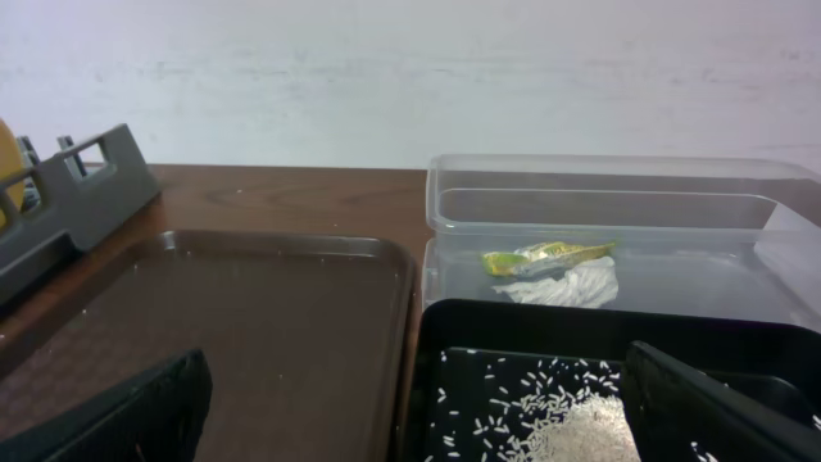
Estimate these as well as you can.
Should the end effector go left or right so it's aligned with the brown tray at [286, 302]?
left
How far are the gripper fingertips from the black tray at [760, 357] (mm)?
317
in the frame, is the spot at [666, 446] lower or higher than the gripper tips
lower
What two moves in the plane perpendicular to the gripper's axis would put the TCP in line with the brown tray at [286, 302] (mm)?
107 to the left / 139 down
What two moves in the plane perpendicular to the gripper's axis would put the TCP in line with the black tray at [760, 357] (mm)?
245 to the right / 129 down
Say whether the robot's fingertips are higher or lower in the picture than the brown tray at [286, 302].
lower
